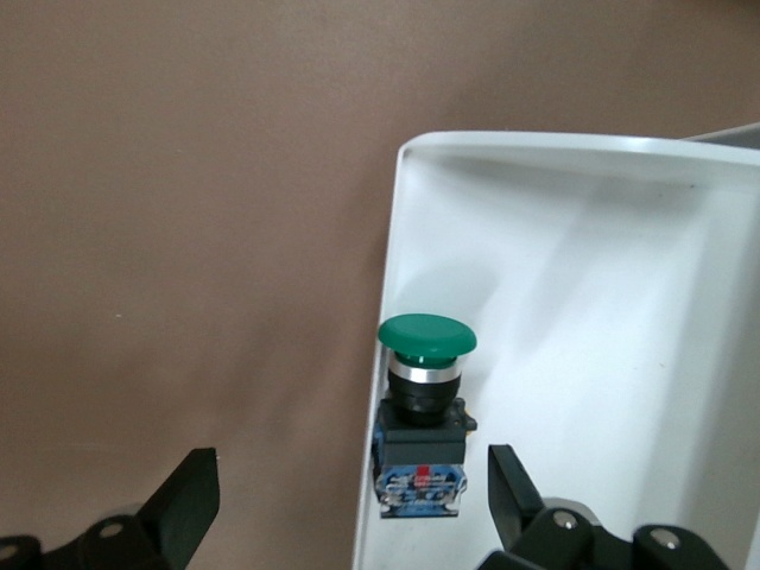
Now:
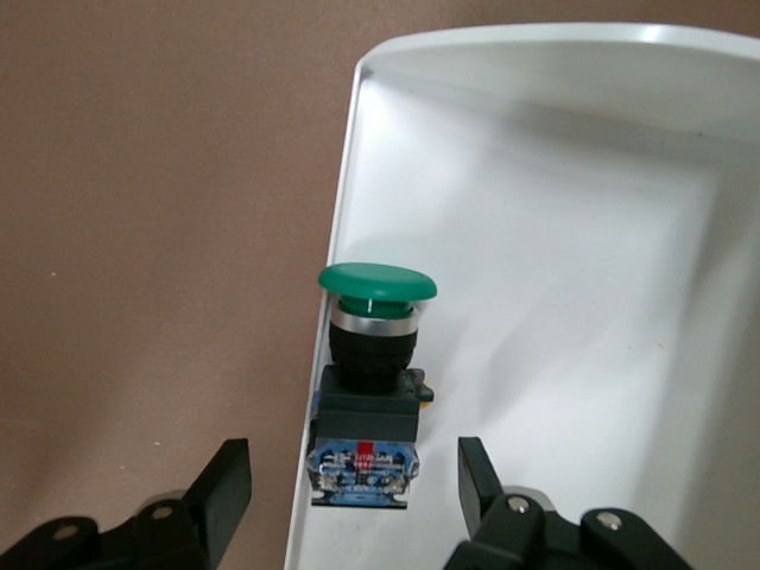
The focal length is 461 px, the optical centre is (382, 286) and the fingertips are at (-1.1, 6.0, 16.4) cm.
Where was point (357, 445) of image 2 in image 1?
[416, 469]
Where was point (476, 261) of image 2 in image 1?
[501, 301]
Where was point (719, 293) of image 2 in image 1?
[711, 319]
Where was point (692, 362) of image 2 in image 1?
[689, 376]
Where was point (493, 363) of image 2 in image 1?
[521, 387]
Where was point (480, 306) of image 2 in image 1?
[507, 338]
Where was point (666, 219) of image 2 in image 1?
[662, 257]
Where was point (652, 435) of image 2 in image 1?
[656, 436]
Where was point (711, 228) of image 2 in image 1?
[701, 264]
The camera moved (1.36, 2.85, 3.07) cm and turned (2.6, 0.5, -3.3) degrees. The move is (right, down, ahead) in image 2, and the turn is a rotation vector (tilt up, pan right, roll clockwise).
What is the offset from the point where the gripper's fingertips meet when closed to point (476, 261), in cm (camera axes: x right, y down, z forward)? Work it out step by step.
Same point in image 1: (501, 301)
Lens distortion: small
With the camera's turn undone = (501, 301) rotated by (-2.6, -0.5, 3.3) degrees = (495, 329)
Parallax in y = 329 - 261 = 68 px
Pixels from centre = 329 - 286 = 43 px
Depth = (focal length * move down - pixels from centre * move ahead) / parallax = (461 * 2.85 - 43 * 3.07) / 68 = (1313.85 - 132.01) / 68 = 1181.84 / 68 = 17.4 cm
Right of the camera = (x - centre x) * depth / focal length = (476 - 382) * 17.4 / 461 = 3.5 cm
Down from the camera = (y - centre y) * depth / focal length = (261 - 286) * 17.4 / 461 = -0.9 cm
Offset = (right, down, depth) - fingertips = (3.5, -0.9, 17.4) - (-1.1, 6.0, 16.4) = (4.6, -6.9, 1.0) cm
Between the fingers? no
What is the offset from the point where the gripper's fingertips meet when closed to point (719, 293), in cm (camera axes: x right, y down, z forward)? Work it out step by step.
Same point in image 1: (711, 319)
Lens distortion: small
With the camera's turn undone = (711, 319) rotated by (-2.6, -0.5, 3.3) degrees = (704, 359)
Parallax in y = 359 - 293 = 66 px
Pixels from centre = 359 - 286 = 73 px
Depth = (focal length * move down - pixels from centre * move ahead) / parallax = (461 * 2.85 - 73 * 3.07) / 66 = (1313.85 - 224.11) / 66 = 1089.74 / 66 = 16.5 cm
Right of the camera = (x - centre x) * depth / focal length = (719 - 382) * 16.5 / 461 = 12.1 cm
Down from the camera = (y - centre y) * depth / focal length = (293 - 286) * 16.5 / 461 = 0.3 cm
Offset = (right, down, depth) - fingertips = (12.1, 0.3, 16.5) - (-1.1, 6.0, 16.4) = (13.2, -5.7, 0.1) cm
Between the fingers? no
